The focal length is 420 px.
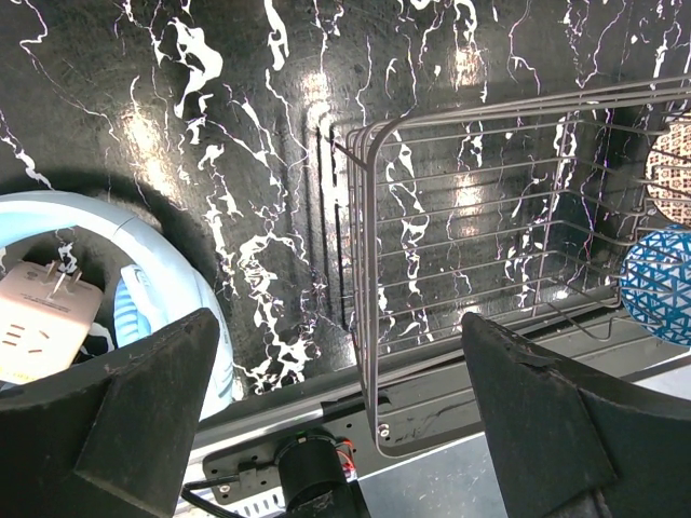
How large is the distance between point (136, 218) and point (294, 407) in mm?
251

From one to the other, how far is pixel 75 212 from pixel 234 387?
215 millimetres

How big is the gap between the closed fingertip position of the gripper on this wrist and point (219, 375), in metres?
0.166

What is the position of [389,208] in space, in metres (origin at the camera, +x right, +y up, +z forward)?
(0.036, 0.046, 0.359)

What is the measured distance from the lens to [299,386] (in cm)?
41.6

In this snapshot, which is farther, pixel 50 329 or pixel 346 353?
pixel 346 353

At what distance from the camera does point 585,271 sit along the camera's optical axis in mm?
464

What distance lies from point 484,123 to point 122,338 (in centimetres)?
31.5

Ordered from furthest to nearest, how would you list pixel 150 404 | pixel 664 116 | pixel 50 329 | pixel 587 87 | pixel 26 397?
pixel 664 116
pixel 587 87
pixel 50 329
pixel 150 404
pixel 26 397

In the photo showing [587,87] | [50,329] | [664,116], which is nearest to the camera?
[50,329]

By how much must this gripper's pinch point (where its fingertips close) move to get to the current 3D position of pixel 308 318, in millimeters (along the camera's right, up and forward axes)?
(-33, -31, 232)

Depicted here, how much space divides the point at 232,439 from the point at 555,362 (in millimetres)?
389

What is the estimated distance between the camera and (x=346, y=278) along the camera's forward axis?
0.375 m

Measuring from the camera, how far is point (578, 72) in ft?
1.174

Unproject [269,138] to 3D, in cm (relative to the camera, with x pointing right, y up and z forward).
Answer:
(-5.7, 9.0, 30.6)

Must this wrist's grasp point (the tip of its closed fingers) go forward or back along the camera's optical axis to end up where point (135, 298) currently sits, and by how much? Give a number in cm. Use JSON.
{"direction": "forward", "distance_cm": 9.0}

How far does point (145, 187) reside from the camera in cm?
29.4

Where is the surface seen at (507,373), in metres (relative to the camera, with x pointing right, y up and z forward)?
(0.042, -0.029, 0.109)

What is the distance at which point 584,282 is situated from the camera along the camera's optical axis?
0.471 meters

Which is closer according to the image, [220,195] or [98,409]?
[98,409]

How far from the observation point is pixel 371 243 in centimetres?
23.3

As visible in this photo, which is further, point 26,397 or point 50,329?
point 50,329

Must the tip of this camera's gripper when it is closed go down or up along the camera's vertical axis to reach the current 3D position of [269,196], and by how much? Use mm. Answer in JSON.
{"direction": "up", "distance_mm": 70}

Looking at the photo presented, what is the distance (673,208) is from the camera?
1.255 feet

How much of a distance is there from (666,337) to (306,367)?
351mm

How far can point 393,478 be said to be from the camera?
0.511m

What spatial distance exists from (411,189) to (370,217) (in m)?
0.145
